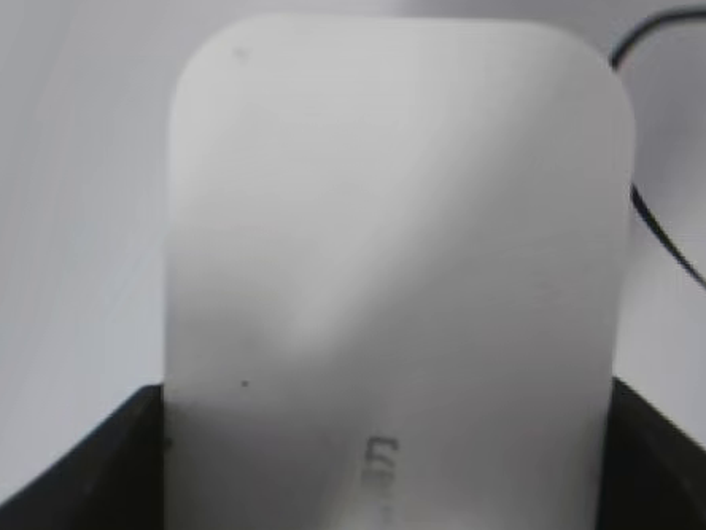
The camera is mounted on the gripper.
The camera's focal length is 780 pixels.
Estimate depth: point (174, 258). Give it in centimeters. Estimated at 10.6 centimeters.
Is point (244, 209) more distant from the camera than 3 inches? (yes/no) yes
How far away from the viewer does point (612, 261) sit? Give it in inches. It's 4.0 inches away.
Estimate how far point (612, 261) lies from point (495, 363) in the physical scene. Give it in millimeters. I get 20 millimeters.
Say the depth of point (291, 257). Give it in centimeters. About 10.4 centimeters from the camera.
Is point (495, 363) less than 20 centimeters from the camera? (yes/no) yes
